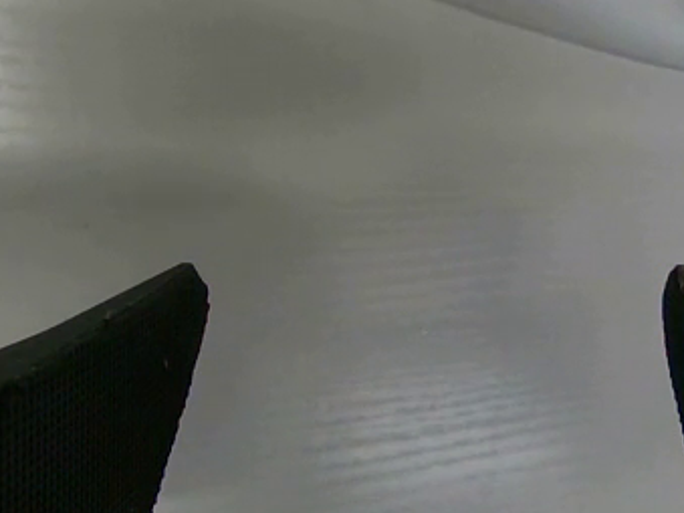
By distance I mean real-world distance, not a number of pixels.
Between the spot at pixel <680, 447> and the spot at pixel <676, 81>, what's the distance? 4.6 inches
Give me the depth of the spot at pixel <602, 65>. 8.3 inches
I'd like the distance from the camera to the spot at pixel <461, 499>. 8.9 inches
